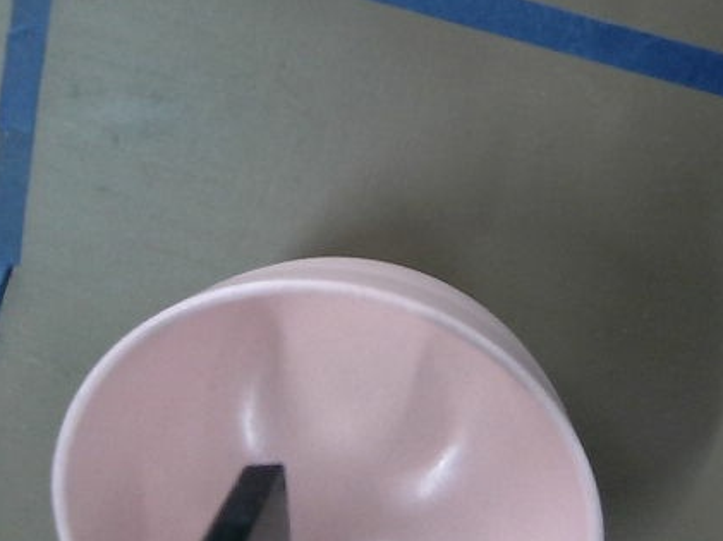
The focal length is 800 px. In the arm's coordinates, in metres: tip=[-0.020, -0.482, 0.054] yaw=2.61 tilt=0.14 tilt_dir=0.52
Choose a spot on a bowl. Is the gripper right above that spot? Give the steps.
Bowl: pixel (344, 464)
Spot straight below the gripper: (525, 414)
Offset right in the picture ≈ -0.052 m
Offset up in the picture ≈ -0.033 m
Picture right, in the arm's axes = (cos(yaw), sin(yaw)) = (cos(2.61), sin(2.61)) = (-0.862, 0.507)
Picture up, in the arm's axes = (-sin(yaw), cos(yaw)) = (-0.507, -0.862)
Move = offset right * picture right + offset up * picture up = -0.052 * (-0.862, 0.507) + (-0.033) * (-0.507, -0.862) = (0.062, 0.002) m
Goal = tip + move = (-0.020, -0.482) + (0.062, 0.002) = (0.042, -0.480) m
Distance to move = sqrt(0.062^2 + 0.002^2) = 0.062 m
Lined up (within 0.02 m)? 0.062 >= 0.02, so no
